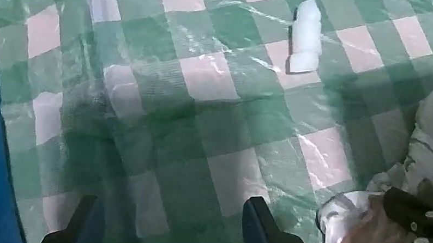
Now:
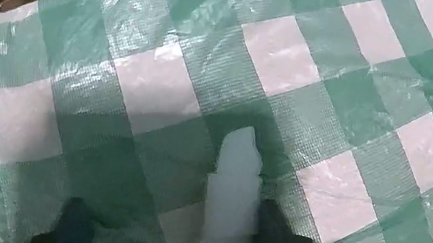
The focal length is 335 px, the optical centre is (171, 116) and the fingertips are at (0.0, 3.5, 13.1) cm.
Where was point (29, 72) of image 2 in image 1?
out of view
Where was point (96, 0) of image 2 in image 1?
out of view
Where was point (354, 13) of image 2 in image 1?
out of view
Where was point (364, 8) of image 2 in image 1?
out of view
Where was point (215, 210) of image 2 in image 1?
[298, 37]
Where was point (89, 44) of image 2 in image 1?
out of view
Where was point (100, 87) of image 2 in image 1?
out of view
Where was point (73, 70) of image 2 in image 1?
out of view
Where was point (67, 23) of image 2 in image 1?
out of view
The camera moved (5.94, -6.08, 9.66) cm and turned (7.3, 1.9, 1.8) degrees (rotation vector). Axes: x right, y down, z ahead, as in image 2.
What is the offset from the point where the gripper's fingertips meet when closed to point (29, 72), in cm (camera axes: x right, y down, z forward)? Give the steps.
In image 1: out of view, so can't triangulate
Estimated depth ≈ 14.0 cm
Right of the camera ≈ -6.4 cm
Down from the camera ≈ -2.0 cm
Offset = (right, down, depth) − fingertips = (-6.4, -2.0, 14.0) − (0.0, 3.5, 13.1) = (-6.4, -5.5, 0.9) cm
Between the fingers? no
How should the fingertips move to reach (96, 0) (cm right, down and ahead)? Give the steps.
In image 1: out of view, so can't triangulate
Estimated depth ≈ 14.9 cm
Right of the camera ≈ -3.5 cm
Down from the camera ≈ -5.5 cm
Offset = (right, down, depth) − fingertips = (-3.5, -5.5, 14.9) − (0.0, 3.5, 13.1) = (-3.5, -9.0, 1.8) cm
Between the fingers? no
